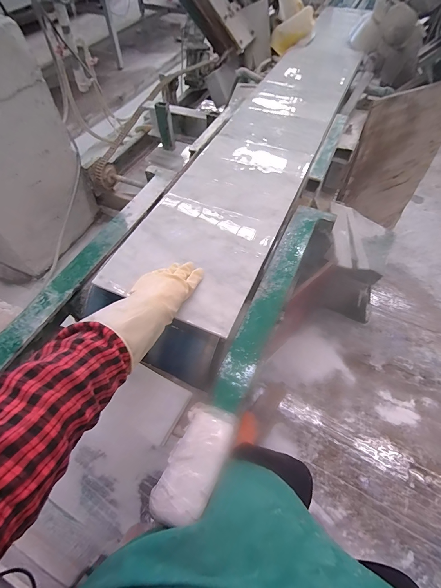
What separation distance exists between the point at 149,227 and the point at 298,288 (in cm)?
60.9

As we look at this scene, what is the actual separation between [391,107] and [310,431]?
120.1 cm

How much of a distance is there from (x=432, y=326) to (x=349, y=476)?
786 millimetres

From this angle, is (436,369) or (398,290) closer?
(436,369)

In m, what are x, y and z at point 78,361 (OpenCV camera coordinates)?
(-0.142, 0.067, 0.286)

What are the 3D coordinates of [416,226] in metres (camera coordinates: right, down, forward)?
(1.123, -0.390, 1.672)

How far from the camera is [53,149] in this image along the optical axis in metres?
1.307

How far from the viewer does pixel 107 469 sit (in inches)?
41.06

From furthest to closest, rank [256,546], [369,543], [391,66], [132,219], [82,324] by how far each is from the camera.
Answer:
1. [391,66]
2. [369,543]
3. [132,219]
4. [256,546]
5. [82,324]

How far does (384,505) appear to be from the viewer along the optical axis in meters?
0.981

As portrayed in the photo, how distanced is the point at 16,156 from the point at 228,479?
1.423 meters

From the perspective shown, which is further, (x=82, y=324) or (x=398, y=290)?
(x=398, y=290)

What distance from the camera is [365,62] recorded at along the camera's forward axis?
3.810 ft

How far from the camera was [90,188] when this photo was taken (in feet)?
5.184

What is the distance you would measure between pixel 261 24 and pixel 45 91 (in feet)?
3.150

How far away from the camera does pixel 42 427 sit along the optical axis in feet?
0.749

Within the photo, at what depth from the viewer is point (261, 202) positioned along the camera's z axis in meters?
0.716

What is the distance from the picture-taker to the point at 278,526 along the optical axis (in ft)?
1.424

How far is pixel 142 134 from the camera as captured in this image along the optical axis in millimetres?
1964

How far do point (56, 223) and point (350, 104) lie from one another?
1.374 meters

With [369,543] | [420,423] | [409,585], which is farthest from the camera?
[420,423]

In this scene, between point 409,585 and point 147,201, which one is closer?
point 409,585

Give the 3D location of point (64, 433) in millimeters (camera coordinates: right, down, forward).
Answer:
(-133, 119, 243)
